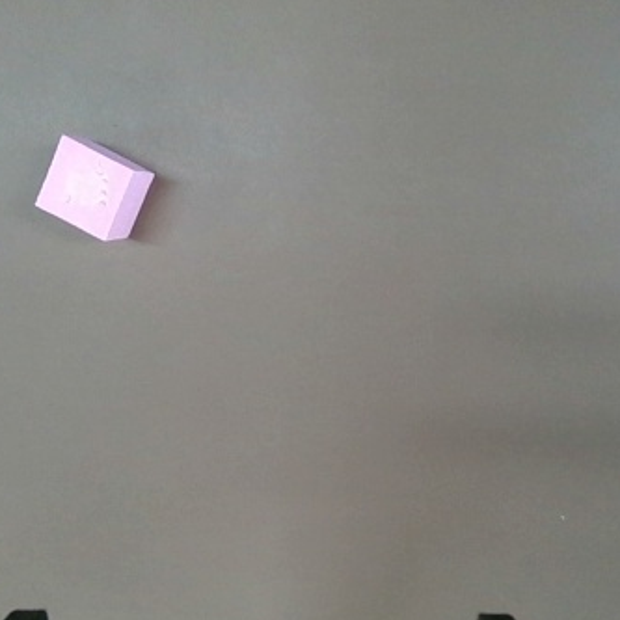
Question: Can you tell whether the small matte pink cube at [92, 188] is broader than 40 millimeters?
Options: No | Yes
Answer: Yes

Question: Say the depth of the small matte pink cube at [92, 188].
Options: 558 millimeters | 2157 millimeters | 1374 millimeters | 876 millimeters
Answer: 558 millimeters

